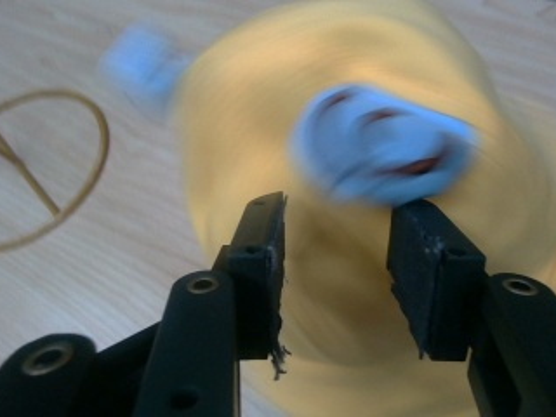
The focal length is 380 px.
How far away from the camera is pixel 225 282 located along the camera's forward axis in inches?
2.91

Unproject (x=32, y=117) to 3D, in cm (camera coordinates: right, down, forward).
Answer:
(-22.7, -8.4, 36.0)

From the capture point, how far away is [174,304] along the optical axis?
0.067 m

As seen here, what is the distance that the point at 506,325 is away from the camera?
0.196 feet

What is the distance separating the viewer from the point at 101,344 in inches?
10.10

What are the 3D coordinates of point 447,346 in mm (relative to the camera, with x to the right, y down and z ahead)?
(36, 29, 78)

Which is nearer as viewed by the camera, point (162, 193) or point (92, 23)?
point (162, 193)

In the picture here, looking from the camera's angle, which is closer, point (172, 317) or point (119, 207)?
point (172, 317)

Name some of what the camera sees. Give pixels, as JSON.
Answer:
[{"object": "blurred hat", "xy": [350, 174]}, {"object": "wire stand", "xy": [14, 171]}]

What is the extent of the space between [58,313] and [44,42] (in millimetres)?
294

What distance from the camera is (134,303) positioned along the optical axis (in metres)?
0.265

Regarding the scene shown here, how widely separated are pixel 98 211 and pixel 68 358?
0.269 m

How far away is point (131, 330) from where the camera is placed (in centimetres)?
25.7

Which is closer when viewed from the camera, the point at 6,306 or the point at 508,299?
the point at 508,299

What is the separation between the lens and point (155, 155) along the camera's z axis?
317 millimetres

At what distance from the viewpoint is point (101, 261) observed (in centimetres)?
28.3

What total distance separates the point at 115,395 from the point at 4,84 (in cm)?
43.3

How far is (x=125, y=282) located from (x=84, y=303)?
32 millimetres
